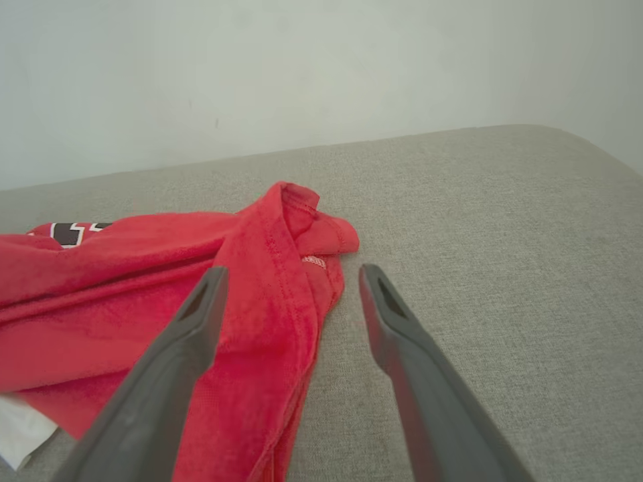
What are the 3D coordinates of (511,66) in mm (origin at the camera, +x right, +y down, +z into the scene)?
(308, -282, 562)

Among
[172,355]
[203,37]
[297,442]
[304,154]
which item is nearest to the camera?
[172,355]

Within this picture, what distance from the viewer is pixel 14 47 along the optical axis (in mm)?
482

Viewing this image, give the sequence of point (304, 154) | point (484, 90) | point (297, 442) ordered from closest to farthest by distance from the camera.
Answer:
point (297, 442), point (304, 154), point (484, 90)

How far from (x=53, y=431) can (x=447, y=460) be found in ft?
0.704

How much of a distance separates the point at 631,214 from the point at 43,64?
775mm

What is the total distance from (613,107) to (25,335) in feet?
2.864

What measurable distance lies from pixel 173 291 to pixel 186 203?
148mm

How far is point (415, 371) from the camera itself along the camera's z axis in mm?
70

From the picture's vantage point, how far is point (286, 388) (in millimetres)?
168

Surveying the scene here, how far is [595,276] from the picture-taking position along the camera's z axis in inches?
9.22

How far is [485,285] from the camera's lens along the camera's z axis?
0.229m

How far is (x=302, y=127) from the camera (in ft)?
1.948

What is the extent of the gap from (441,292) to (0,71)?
71.8 cm

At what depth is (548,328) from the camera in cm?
20.4

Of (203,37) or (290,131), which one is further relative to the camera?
(290,131)

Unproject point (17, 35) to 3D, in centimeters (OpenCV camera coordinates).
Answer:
(-45.5, -31.1, 47.3)

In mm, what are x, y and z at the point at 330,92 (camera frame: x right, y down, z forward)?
(15, -245, 564)

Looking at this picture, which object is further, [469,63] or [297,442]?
[469,63]

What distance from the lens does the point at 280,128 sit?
0.591 metres

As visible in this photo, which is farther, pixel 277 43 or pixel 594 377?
pixel 277 43

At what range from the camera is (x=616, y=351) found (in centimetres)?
19.1

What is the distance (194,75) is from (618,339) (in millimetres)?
602
